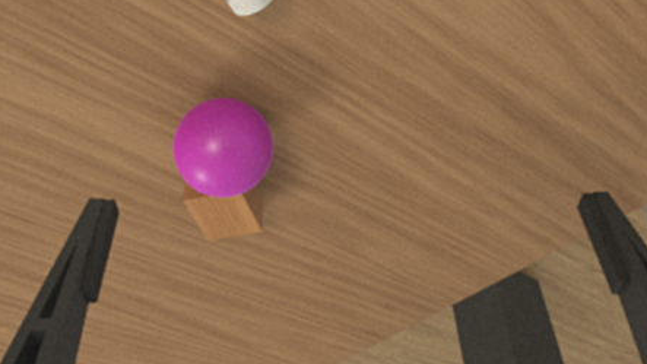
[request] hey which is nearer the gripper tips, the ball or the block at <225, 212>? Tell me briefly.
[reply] The ball is the closer one.
